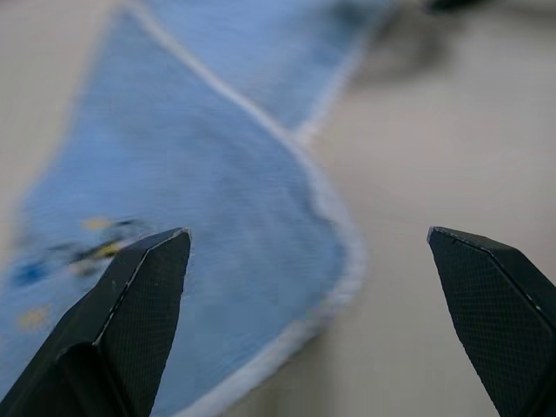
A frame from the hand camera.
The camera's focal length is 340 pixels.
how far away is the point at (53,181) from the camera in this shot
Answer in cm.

The point at (53,181) sits about 20 cm away.

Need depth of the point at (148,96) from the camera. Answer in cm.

I'd say 23 cm.

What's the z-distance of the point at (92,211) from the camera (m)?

The depth is 0.18 m.

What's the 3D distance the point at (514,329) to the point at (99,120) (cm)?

I'd say 24 cm.

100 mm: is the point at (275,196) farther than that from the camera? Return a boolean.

true

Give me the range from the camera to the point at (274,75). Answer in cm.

I'd estimate 23 cm.

